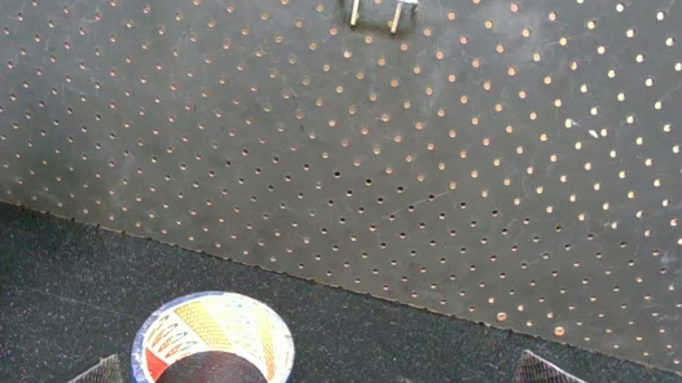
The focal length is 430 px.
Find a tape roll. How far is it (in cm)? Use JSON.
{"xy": [211, 321], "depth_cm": 27.3}
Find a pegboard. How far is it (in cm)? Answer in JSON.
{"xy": [467, 166], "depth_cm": 31.8}
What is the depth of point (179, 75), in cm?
32.6
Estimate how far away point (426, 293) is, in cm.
36.8
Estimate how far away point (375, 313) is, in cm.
36.0
